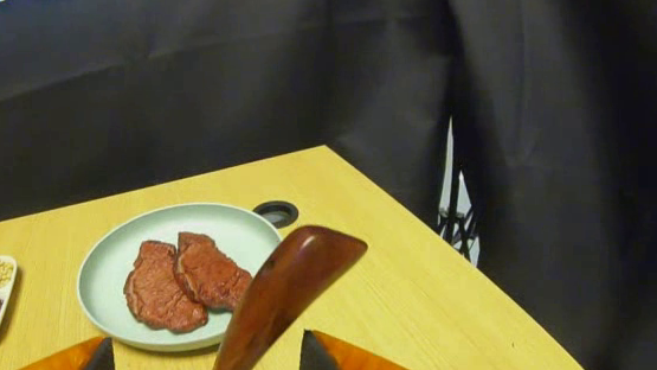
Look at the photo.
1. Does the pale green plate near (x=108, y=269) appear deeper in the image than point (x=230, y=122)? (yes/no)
no
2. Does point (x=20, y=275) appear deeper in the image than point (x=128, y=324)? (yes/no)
yes
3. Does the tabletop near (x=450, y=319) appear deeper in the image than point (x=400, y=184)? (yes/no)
no
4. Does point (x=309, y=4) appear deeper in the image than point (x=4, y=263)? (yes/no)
yes
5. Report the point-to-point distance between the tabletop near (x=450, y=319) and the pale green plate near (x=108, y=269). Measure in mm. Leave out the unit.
322
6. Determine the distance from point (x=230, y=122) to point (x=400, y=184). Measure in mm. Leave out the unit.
357
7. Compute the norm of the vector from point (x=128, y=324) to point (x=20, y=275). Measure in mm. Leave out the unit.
180
